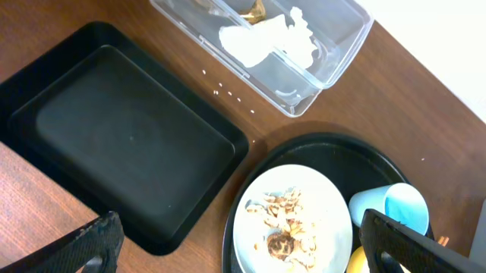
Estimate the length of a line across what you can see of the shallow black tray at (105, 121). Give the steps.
Real size ≈ 27.4 cm
Opposite edges: (31, 64), (211, 200)
Size in pixels = √((211 - 31)² + (200 - 64)²) = 226 px
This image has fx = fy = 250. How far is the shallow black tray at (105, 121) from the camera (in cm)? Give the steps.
Depth = focal length × real size / size in pixels = 250 × 27.4 / 226 = 30.3 cm
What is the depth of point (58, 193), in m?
0.295
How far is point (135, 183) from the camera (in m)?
0.322
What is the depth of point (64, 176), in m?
0.299
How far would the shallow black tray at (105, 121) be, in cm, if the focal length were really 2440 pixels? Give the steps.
Depth = focal length × real size / size in pixels = 2440 × 27.4 / 226 = 295.8 cm
